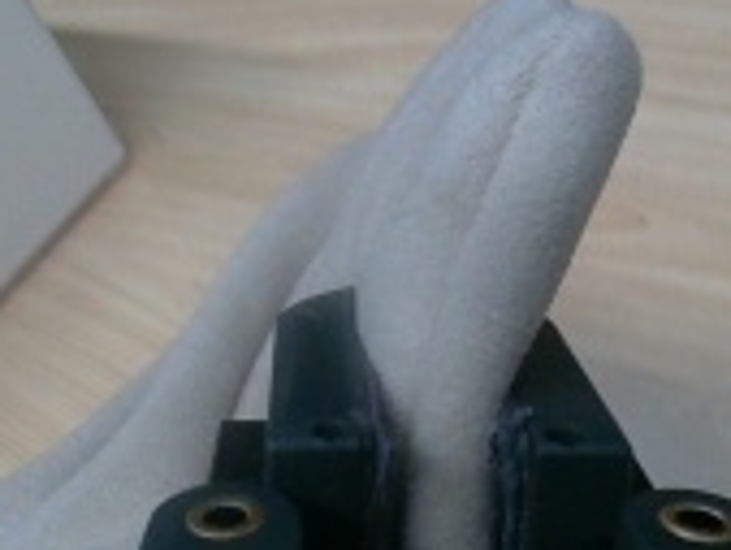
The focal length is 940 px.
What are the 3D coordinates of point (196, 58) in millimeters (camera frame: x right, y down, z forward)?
(-71, -90, 397)

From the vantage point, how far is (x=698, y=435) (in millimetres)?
210

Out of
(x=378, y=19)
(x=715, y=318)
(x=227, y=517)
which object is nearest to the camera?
(x=227, y=517)

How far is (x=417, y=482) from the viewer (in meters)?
0.084

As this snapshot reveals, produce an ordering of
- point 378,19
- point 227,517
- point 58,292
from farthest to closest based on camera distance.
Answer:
point 378,19, point 58,292, point 227,517

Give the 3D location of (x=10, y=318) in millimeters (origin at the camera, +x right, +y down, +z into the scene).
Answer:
(-123, 15, 318)

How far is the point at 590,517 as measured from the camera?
7.7 cm

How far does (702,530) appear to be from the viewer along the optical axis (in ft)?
0.236

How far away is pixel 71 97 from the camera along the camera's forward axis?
13.05 inches

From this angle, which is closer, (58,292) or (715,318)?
(715,318)

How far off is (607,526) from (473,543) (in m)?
0.012

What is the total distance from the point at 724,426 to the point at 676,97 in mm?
117

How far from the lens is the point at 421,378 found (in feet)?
0.285

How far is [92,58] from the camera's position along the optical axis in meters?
0.428

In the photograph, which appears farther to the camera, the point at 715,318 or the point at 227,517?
the point at 715,318

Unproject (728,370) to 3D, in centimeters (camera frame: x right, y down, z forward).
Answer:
(8.3, 2.2, 21.9)

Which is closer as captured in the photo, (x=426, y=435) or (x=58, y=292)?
(x=426, y=435)

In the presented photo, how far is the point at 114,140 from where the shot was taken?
0.351 meters

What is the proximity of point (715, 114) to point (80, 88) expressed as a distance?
0.210 meters

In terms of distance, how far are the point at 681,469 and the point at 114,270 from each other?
0.638 feet

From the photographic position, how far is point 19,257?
32.8 centimetres
